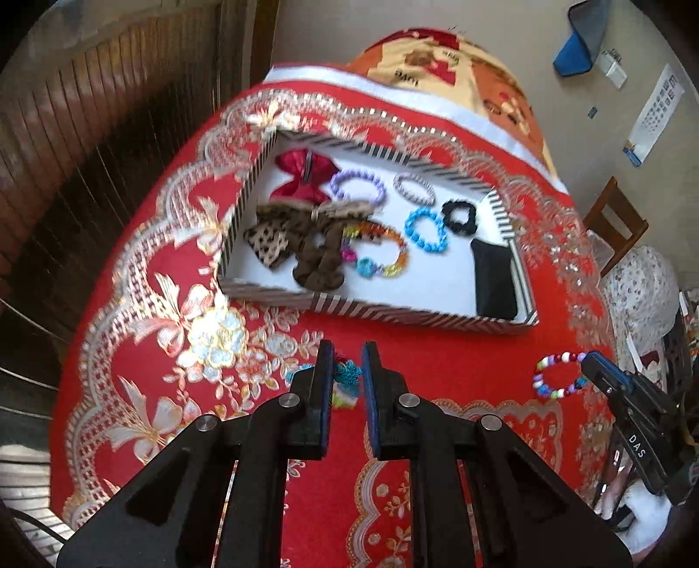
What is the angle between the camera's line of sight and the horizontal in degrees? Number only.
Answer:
59
